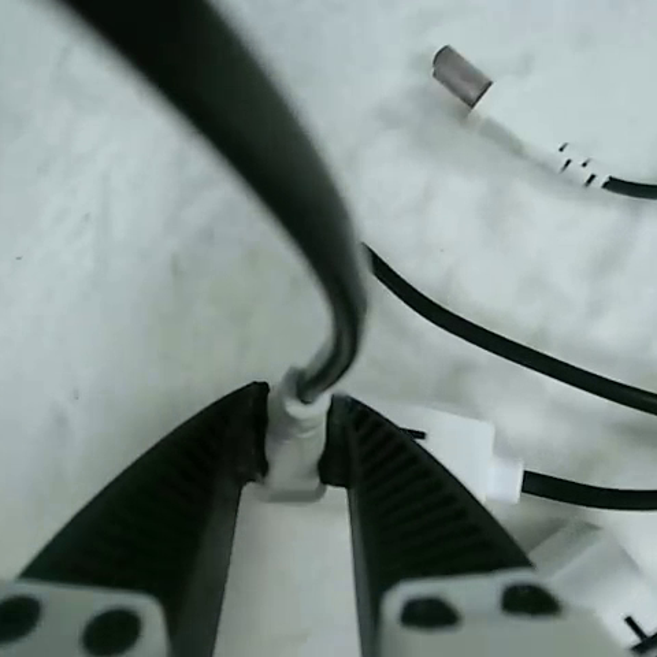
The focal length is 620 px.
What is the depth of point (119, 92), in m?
0.211
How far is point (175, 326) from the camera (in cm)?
18.5
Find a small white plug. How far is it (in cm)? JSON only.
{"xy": [293, 459], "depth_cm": 12.6}
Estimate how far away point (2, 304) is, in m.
0.201
